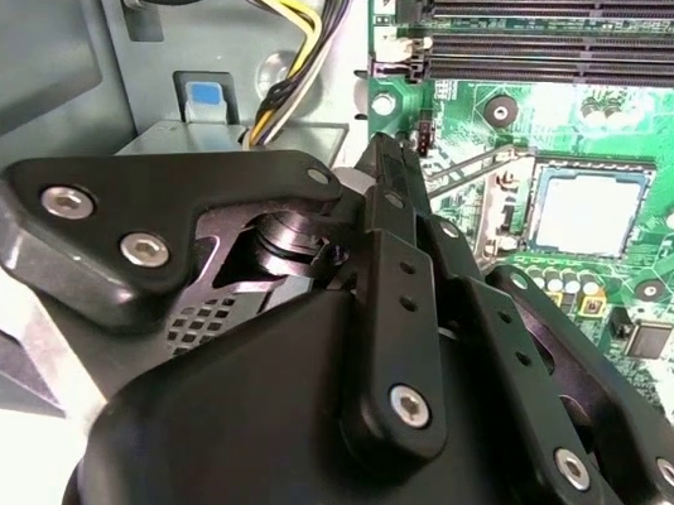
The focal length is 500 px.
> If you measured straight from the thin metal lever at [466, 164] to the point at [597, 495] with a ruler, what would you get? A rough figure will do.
about 146 mm
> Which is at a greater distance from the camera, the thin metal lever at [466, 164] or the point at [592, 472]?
the thin metal lever at [466, 164]
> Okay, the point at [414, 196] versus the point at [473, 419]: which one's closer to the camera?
the point at [473, 419]
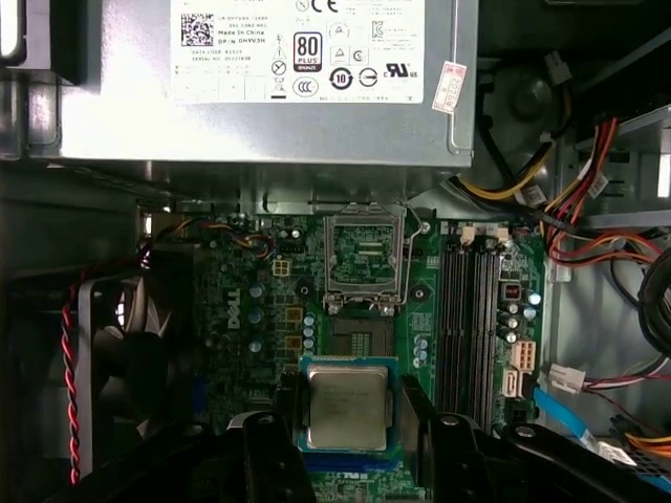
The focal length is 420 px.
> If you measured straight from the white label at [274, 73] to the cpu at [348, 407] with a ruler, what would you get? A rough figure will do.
about 115 mm
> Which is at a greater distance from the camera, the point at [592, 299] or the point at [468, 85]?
the point at [592, 299]
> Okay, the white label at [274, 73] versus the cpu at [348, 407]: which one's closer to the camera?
the white label
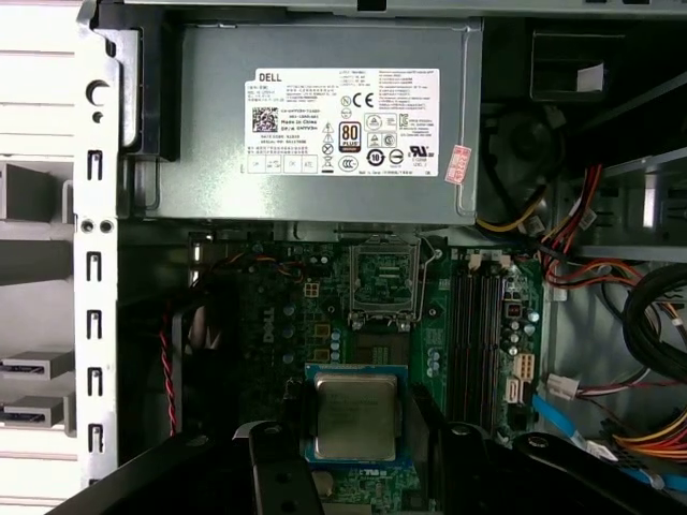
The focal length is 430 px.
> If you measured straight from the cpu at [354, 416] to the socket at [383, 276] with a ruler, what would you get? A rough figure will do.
about 162 mm
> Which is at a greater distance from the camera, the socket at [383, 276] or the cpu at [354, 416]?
the socket
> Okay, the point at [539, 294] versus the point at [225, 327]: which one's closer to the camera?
the point at [225, 327]
